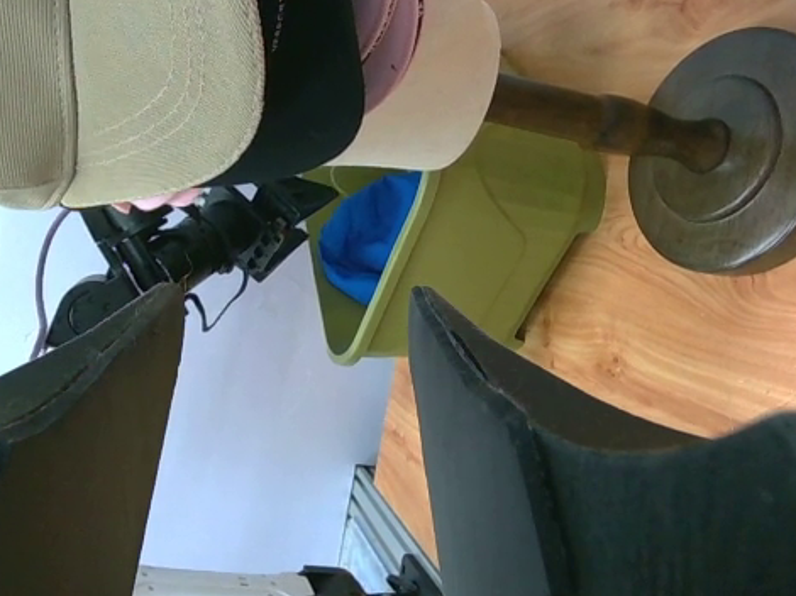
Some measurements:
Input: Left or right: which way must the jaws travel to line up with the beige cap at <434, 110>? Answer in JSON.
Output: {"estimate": "right"}
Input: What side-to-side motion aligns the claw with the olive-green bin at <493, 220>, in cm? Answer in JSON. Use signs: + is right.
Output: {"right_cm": 13.8}
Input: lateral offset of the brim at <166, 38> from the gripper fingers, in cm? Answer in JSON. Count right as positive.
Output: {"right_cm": -3.5}
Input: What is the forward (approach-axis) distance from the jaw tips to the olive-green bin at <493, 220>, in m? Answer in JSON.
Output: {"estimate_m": 0.243}
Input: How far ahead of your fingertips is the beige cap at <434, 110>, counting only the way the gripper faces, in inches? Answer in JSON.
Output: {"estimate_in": 6.2}
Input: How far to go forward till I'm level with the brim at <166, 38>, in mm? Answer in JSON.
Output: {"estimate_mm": 68}
